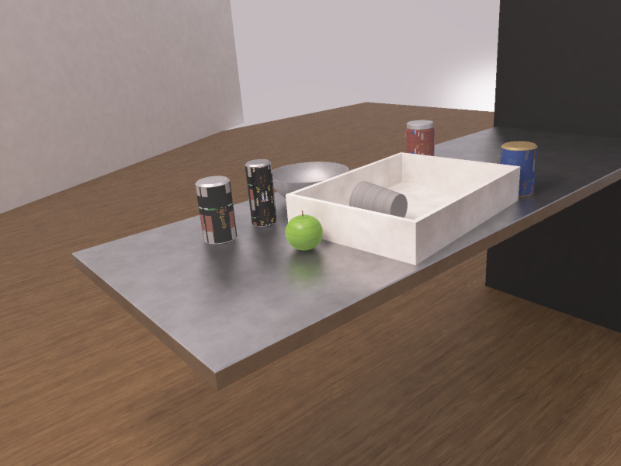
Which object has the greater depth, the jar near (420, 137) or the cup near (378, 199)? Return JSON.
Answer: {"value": "jar"}
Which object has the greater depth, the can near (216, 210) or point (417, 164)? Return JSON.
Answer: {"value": "point (417, 164)"}
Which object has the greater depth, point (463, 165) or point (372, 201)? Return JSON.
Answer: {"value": "point (463, 165)"}
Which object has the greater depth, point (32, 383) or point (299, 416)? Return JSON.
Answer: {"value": "point (32, 383)"}
